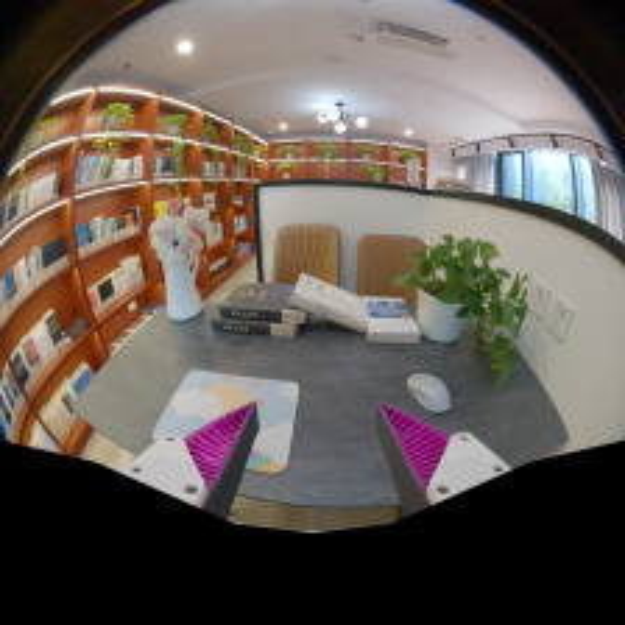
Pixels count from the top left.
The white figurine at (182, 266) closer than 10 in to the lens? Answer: No.
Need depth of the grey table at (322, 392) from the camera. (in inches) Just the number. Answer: 17.9
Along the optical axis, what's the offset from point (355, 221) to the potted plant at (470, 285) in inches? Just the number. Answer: -41.6
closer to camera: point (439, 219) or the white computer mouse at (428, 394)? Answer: white computer mouse at (428, 394)
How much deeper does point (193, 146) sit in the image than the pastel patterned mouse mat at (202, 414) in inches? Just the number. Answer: 59.6
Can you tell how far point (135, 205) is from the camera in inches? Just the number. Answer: 58.7
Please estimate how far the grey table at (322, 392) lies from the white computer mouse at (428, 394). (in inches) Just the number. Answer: 8.0
